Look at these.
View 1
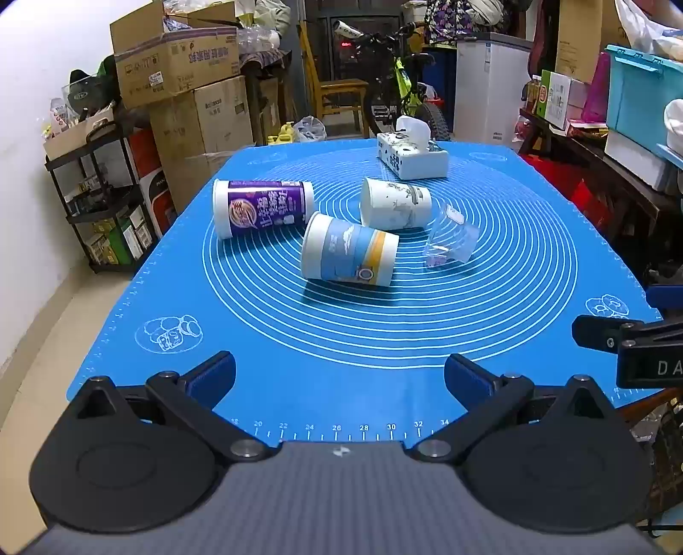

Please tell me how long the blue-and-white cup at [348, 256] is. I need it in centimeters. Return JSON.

{"answer_cm": 8.5}

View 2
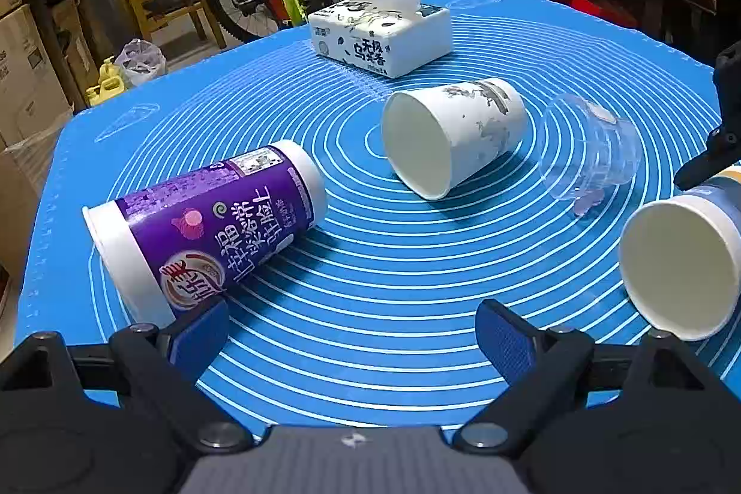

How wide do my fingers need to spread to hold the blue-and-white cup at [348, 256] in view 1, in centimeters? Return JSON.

{"answer_cm": 5.6}

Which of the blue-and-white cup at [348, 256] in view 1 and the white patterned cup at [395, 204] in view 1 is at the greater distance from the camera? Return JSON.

{"answer": "white patterned cup"}

